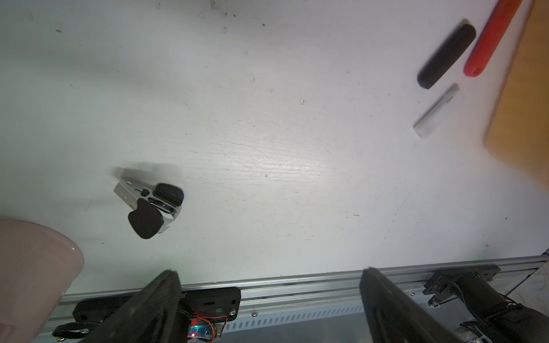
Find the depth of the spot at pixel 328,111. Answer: 7.1in
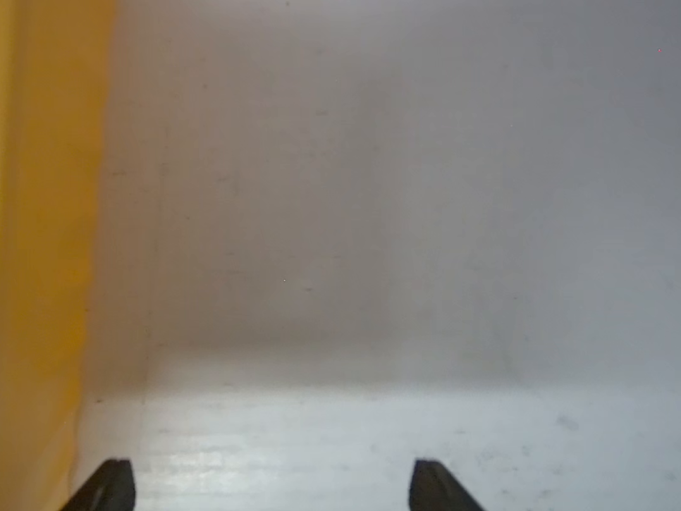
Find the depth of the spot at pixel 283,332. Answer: 4.8in
